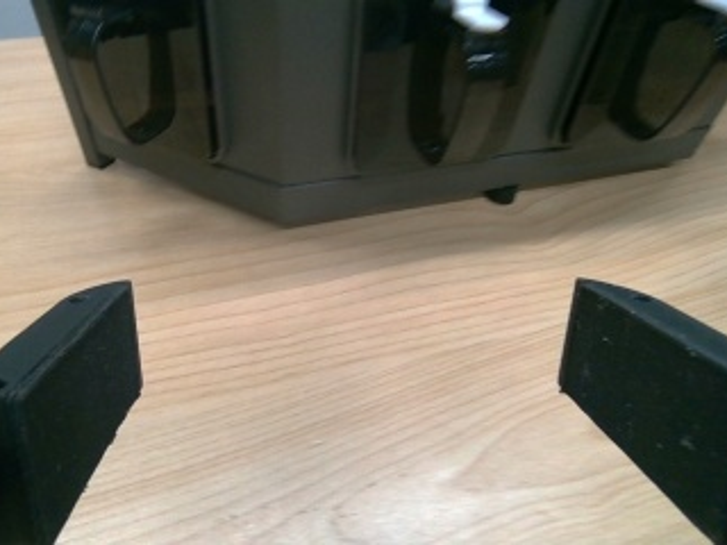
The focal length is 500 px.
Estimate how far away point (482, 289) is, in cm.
24.1
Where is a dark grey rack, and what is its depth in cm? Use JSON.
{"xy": [305, 137], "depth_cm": 23.7}
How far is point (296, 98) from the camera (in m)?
0.22
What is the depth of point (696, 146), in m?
0.32
